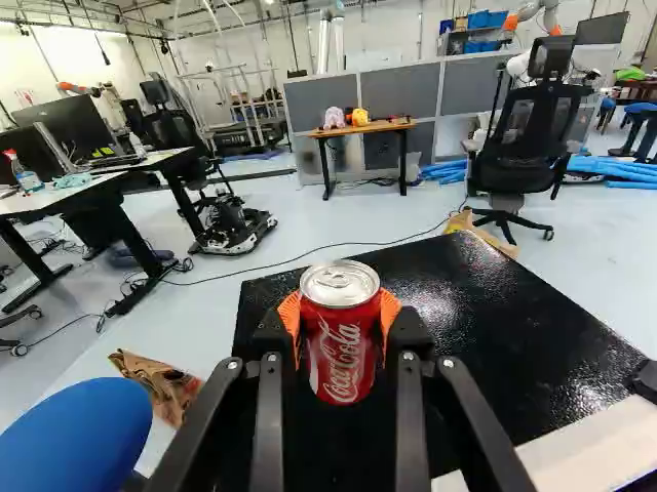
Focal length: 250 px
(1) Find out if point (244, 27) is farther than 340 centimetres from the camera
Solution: yes
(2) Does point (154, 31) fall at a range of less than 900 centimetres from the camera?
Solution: yes
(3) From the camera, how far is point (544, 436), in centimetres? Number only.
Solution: 21.4
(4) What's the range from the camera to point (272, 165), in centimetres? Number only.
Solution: 425.3
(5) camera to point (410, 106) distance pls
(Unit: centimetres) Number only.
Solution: 263.0
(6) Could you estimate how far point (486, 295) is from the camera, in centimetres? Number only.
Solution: 35.5
